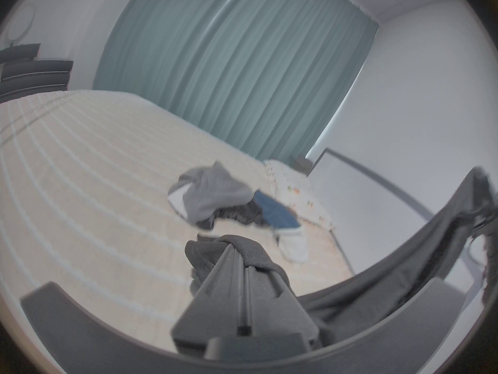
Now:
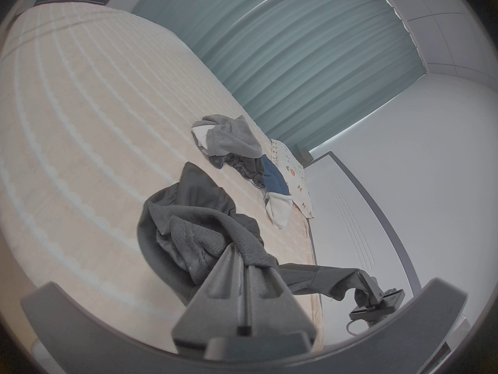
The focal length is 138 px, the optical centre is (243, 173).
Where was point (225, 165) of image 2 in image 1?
[217, 222]
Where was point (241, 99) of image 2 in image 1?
[222, 133]
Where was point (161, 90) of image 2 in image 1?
[127, 166]
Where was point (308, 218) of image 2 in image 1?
[330, 230]
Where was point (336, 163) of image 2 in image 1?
[337, 158]
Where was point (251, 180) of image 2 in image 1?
[253, 224]
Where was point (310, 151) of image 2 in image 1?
[307, 157]
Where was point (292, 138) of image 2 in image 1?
[285, 150]
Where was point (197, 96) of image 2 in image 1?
[169, 154]
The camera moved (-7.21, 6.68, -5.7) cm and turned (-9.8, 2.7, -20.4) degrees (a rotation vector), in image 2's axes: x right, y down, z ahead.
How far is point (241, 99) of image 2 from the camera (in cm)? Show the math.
In image 1: (222, 133)
Lens distortion: small
With the camera's turn undone = (222, 133) rotated by (9.8, -2.7, 20.4) degrees = (235, 99)
Shift in x = 235 − 241 = -6 px, too small to triangulate
Depth by eye ≈ 145.4 cm
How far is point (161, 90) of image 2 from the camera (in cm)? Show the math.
In image 1: (127, 166)
Lens distortion: too large to triangulate
Depth by eye ≈ 39.0 cm
